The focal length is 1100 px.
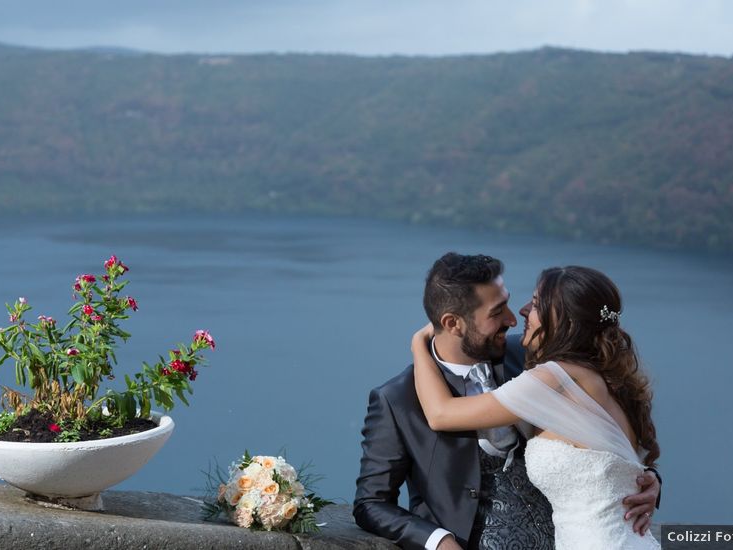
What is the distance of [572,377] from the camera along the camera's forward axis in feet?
7.61

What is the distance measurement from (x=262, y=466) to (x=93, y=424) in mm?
397

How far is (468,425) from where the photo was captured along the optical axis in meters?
2.33

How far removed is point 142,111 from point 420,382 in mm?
11722

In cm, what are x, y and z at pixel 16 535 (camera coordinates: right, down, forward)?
(-68, 51, 213)

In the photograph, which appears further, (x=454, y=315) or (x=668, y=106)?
(x=668, y=106)

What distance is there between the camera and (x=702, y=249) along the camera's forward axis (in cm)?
1158

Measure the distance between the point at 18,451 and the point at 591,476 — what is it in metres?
1.20

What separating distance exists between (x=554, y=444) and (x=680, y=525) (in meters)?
2.08

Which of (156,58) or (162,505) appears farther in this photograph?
(156,58)

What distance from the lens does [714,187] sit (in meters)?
11.5

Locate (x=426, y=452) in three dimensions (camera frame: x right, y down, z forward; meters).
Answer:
(0.13, 0.40, 2.47)

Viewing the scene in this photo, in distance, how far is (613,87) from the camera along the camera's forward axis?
1320cm

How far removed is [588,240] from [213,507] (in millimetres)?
10003

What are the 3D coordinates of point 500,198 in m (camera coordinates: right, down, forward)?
(1.56, -0.89, 12.90)

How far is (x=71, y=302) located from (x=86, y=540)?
929cm

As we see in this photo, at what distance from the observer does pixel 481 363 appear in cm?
257

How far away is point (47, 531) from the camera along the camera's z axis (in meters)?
2.17

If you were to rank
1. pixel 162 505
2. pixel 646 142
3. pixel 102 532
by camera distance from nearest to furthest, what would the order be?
pixel 102 532 < pixel 162 505 < pixel 646 142

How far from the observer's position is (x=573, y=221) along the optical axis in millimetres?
12309

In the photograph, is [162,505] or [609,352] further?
[162,505]

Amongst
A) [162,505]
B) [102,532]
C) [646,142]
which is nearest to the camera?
[102,532]

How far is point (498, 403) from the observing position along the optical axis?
229 cm
